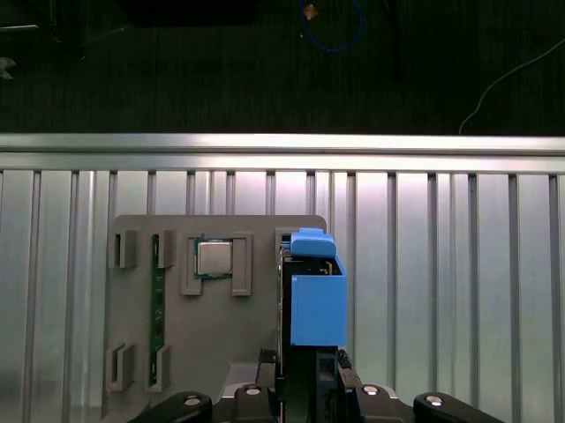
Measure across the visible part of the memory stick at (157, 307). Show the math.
Real size ~ 13.3 cm
Edges: (156, 383), (159, 237)
Apparent size = sqrt((159 - 156)**2 + (383 - 237)**2) = 146 px
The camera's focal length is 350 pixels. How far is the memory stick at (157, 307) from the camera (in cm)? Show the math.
Depth = focal length * real size / apparent size = 350 * 13.3 / 146 = 31.9 cm
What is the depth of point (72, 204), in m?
0.35
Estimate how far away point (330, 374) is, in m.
0.13
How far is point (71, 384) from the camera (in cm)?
34.0
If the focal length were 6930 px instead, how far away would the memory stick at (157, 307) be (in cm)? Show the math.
Depth = focal length * real size / apparent size = 6930 * 13.3 / 146 = 631.3 cm
